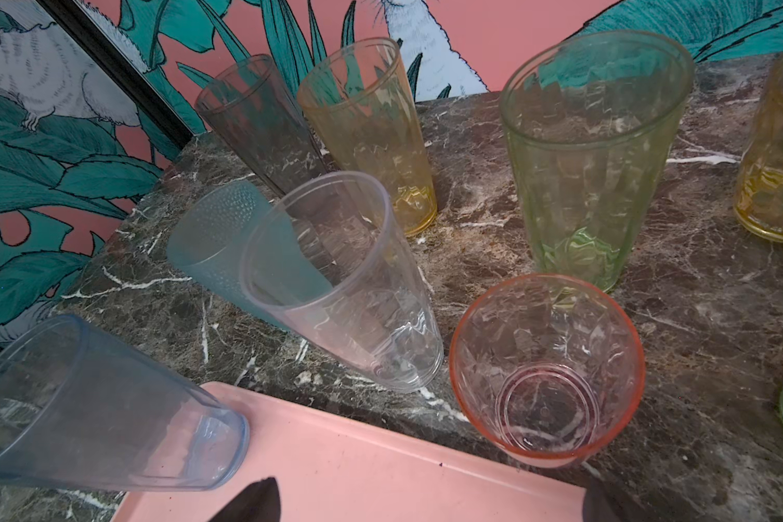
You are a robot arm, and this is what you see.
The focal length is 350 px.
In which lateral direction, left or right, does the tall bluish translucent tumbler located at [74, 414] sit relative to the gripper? left
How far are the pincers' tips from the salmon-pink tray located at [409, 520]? 15.0 centimeters
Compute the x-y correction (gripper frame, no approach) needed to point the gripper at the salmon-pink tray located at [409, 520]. left 0.9 centimeters / down 12.8 centimeters
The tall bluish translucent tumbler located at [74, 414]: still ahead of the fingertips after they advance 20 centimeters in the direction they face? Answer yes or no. no
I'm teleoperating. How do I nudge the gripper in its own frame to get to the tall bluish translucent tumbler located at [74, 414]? left 17.4 centimeters / down 3.7 centimeters / forward 7.2 centimeters
